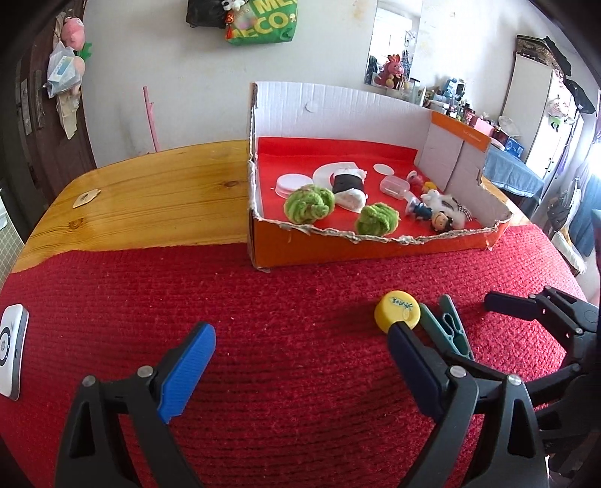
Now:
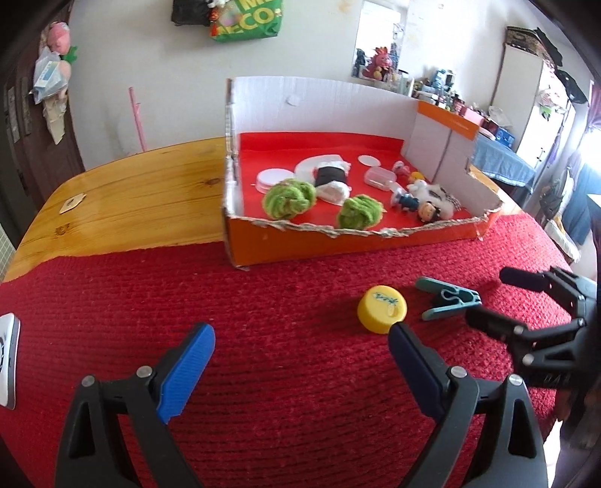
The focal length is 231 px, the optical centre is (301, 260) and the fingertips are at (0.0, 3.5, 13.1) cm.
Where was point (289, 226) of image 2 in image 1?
[314, 230]
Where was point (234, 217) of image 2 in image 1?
[261, 219]
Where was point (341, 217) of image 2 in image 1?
[359, 224]
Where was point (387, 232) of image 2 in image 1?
[404, 239]
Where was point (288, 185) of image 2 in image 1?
[309, 191]
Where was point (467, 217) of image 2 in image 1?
[479, 227]
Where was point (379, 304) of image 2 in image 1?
[395, 308]
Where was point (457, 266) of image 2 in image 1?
[467, 274]
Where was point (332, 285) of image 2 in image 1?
[350, 289]
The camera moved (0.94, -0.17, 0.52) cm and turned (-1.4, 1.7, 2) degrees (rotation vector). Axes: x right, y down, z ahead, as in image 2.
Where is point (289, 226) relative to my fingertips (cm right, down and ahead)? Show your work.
Same point in image 1: (314, 230)
Lens distortion: small
Without the rotation = (314, 230) rotated by (1.4, -1.7, -2) degrees = (306, 224)
Parallax in x = 306 − 289 = 17 px
Pixels from centre = 306 − 301 = 5 px
Depth = (focal length × move right − pixels from centre × move ahead) / parallax = (231 × 0.94 − 5 × 0.52) / 17 = (217.14 − 2.6) / 17 = 214.54 / 17 = 12.6 cm
Right of the camera = (x − centre x) × depth / focal length = (289 − 301) × 12.6 / 231 = -0.7 cm
Down from the camera = (y − centre y) × depth / focal length = (226 − 260) × 12.6 / 231 = -1.9 cm
Offset = (right, down, depth) − fingertips = (-0.7, -1.9, 12.6) − (0.0, 3.5, 13.1) = (-0.7, -5.4, -0.5) cm
Between the fingers? no
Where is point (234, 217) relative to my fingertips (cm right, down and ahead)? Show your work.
Same point in image 1: (261, 219)
Lens distortion: small
Without the rotation = (261, 219) rotated by (1.4, -1.7, -2) degrees = (252, 214)
Parallax in x = 252 − 234 = 18 px
Pixels from centre = 252 − 301 = -49 px
Depth = (focal length × move right − pixels from centre × move ahead) / parallax = (231 × 0.94 − (-49) × 0.52) / 18 = (217.14 − (-25.48)) / 18 = 242.62 / 18 = 13.5 cm
Right of the camera ≈ -4.0 cm
Down from the camera ≈ -2.6 cm
Offset = (right, down, depth) − fingertips = (-4.0, -2.6, 13.5) − (0.0, 3.5, 13.1) = (-4.0, -6.1, 0.4) cm
Between the fingers? no
